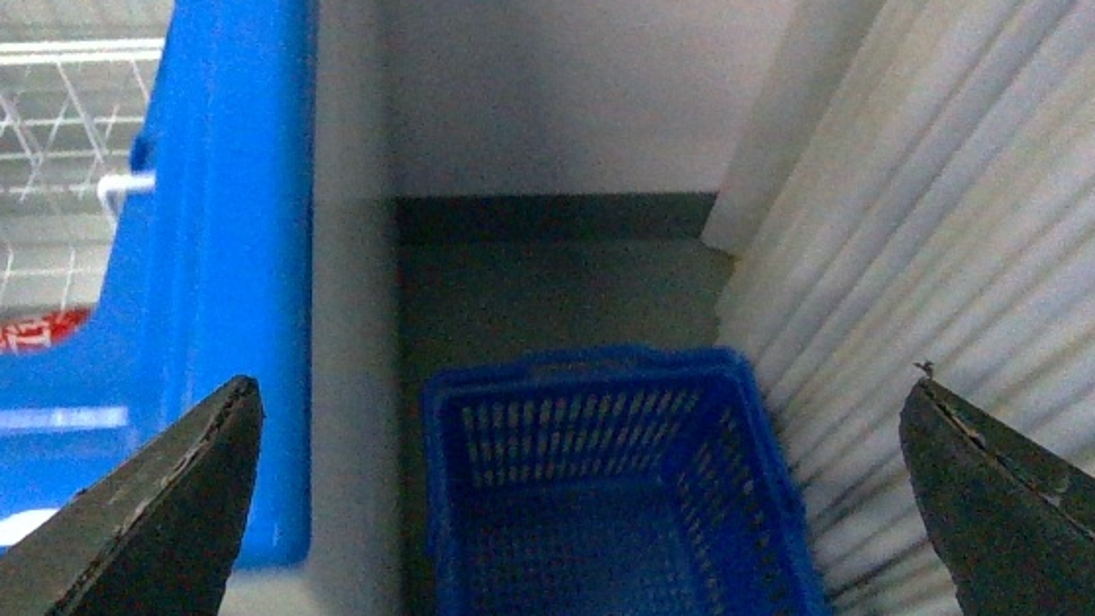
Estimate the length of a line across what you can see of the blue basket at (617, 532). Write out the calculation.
True size ≈ 31.1 cm
Edges: (428, 520), (803, 520)
Apparent size = 803 − 428 = 375 px
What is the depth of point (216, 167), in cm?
21.1
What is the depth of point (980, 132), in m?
0.499
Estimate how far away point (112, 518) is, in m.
0.073
